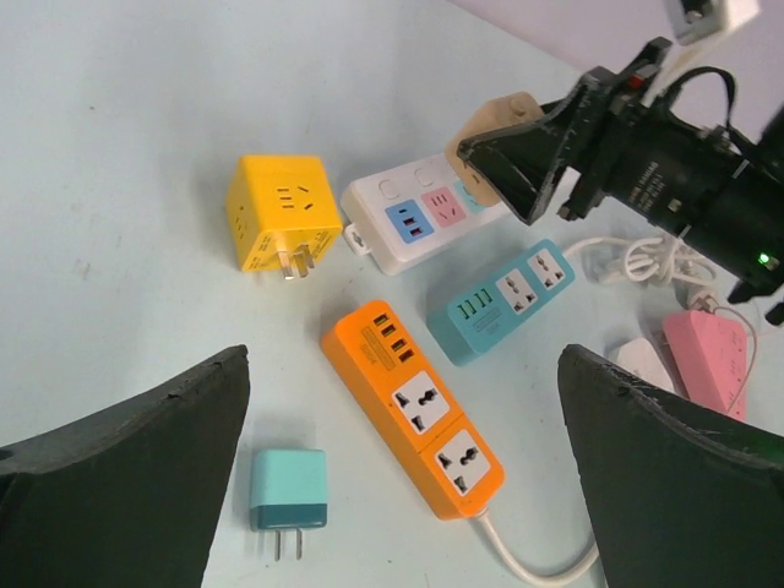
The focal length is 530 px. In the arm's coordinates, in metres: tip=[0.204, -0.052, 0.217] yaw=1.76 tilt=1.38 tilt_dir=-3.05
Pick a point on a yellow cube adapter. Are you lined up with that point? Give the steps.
Yellow cube adapter: pixel (283, 214)
Going straight down, the gripper lands at: (255, 468)
Error right in the image ≈ -0.010 m (measured parallel to the ground, though from here the point appears right of the landing spot)
Error up in the image ≈ 0.151 m
Image right, in the arm's axes = (cos(yaw), sin(yaw)) = (cos(1.76), sin(1.76)) = (-0.188, 0.982)
Image up, in the arm's axes = (-sin(yaw), cos(yaw)) = (-0.982, -0.188)
Move = error right * image right + error up * image up = -0.010 * (-0.188, 0.982) + 0.151 * (-0.982, -0.188) = (-0.146, -0.038) m
New position = tip + move = (0.204, -0.052) + (-0.146, -0.038) = (0.058, -0.090) m
Length of the move = sqrt((-0.146)^2 + (-0.038)^2) = 0.151 m
Lined up (within 0.02 m)? 0.151 >= 0.02, so no
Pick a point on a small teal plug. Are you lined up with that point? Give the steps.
Small teal plug: pixel (290, 477)
Going straight down, the gripper lands at: (255, 468)
Error right in the image ≈ 0.021 m
Error up in the image ≈ -0.004 m
Image right, in the arm's axes = (cos(yaw), sin(yaw)) = (cos(1.76), sin(1.76)) = (-0.188, 0.982)
Image up, in the arm's axes = (-sin(yaw), cos(yaw)) = (-0.982, -0.188)
Move = error right * image right + error up * image up = 0.021 * (-0.188, 0.982) + (-0.004) * (-0.982, -0.188) = (0.000, 0.021) m
New position = tip + move = (0.204, -0.052) + (0.000, 0.021) = (0.204, -0.031) m
Length of the move = sqrt(0.000^2 + 0.021^2) = 0.021 m
Lined up (within 0.02 m)? 0.021 >= 0.02, so no
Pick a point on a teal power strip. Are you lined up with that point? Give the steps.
Teal power strip: pixel (502, 300)
Going straight down, the gripper lands at: (255, 468)
Error right in the image ≈ 0.184 m
Error up in the image ≈ 0.148 m
Image right, in the arm's axes = (cos(yaw), sin(yaw)) = (cos(1.76), sin(1.76)) = (-0.188, 0.982)
Image up, in the arm's axes = (-sin(yaw), cos(yaw)) = (-0.982, -0.188)
Move = error right * image right + error up * image up = 0.184 * (-0.188, 0.982) + 0.148 * (-0.982, -0.188) = (-0.180, 0.153) m
New position = tip + move = (0.204, -0.052) + (-0.180, 0.153) = (0.024, 0.101) m
Length of the move = sqrt((-0.180)^2 + 0.153^2) = 0.236 m
Lined up (within 0.02 m)? 0.236 >= 0.02, so no
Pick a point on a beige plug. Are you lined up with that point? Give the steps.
Beige plug: pixel (513, 109)
Going straight down, the gripper lands at: (255, 468)
Error right in the image ≈ 0.121 m
Error up in the image ≈ 0.230 m
Image right, in the arm's axes = (cos(yaw), sin(yaw)) = (cos(1.76), sin(1.76)) = (-0.188, 0.982)
Image up, in the arm's axes = (-sin(yaw), cos(yaw)) = (-0.982, -0.188)
Move = error right * image right + error up * image up = 0.121 * (-0.188, 0.982) + 0.230 * (-0.982, -0.188) = (-0.249, 0.076) m
New position = tip + move = (0.204, -0.052) + (-0.249, 0.076) = (-0.045, 0.024) m
Length of the move = sqrt((-0.249)^2 + 0.076^2) = 0.260 m
Lined up (within 0.02 m)? 0.260 >= 0.02, so no
